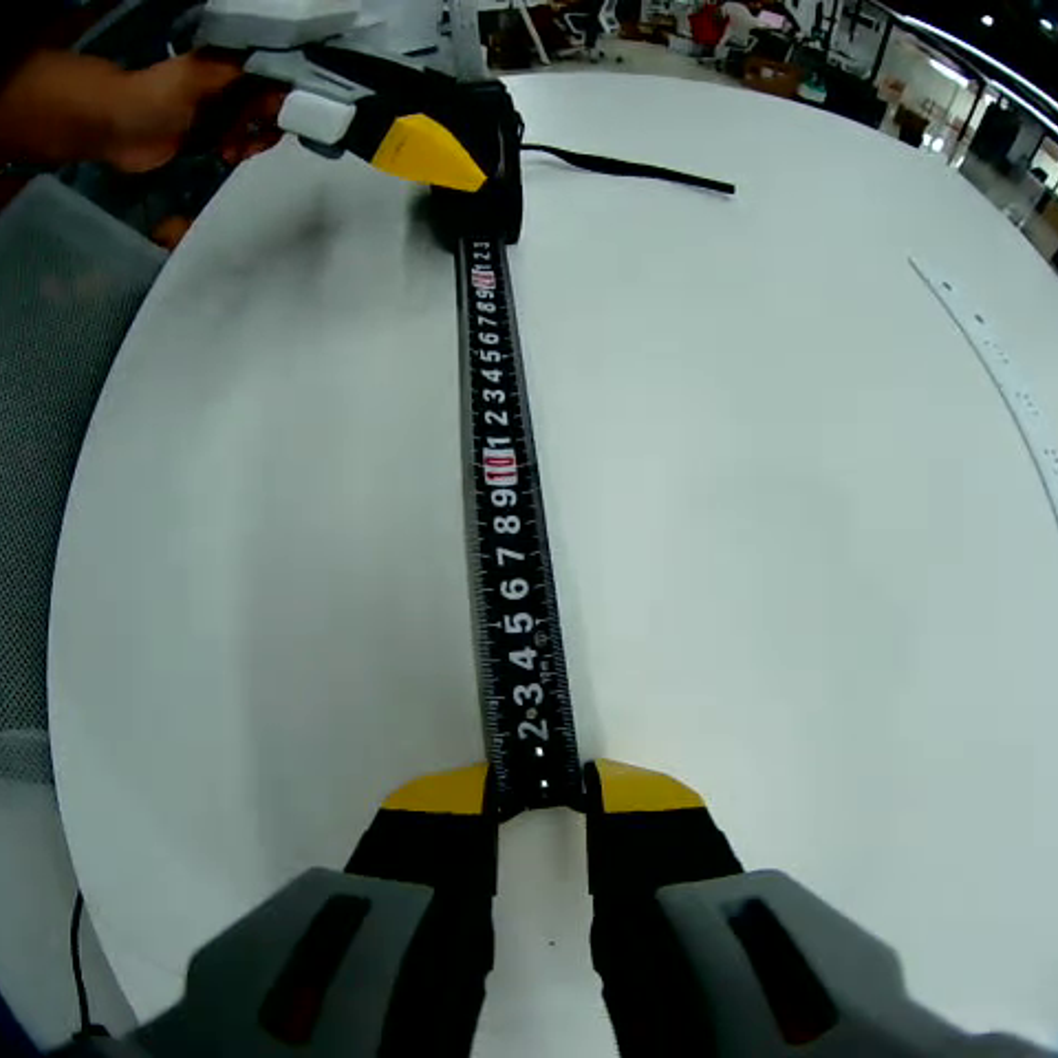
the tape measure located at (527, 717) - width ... 0.02 metres
